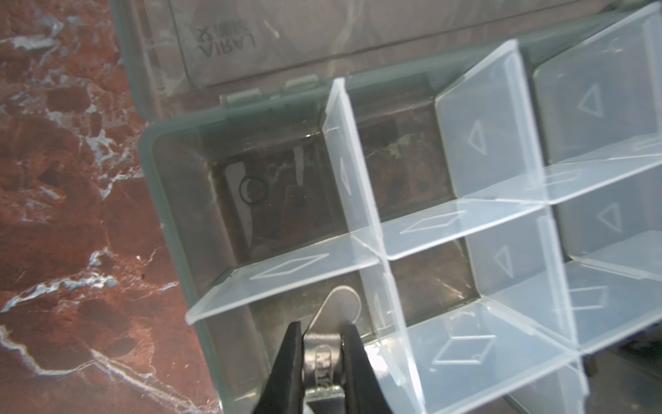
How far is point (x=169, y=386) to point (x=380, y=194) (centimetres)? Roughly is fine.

16

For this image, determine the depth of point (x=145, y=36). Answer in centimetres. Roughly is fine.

13

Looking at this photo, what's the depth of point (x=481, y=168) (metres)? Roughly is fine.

0.12

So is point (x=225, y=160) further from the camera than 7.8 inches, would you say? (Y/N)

N

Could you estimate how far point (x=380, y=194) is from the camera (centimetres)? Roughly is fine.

14

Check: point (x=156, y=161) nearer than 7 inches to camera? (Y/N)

Y

